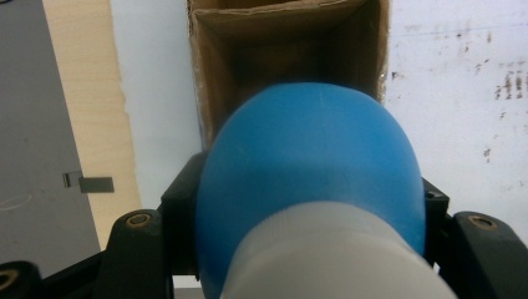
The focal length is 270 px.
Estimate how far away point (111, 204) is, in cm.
35.8
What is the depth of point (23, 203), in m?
1.06
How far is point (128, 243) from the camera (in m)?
0.06
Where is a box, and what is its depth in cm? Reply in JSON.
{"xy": [340, 54], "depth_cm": 20.8}
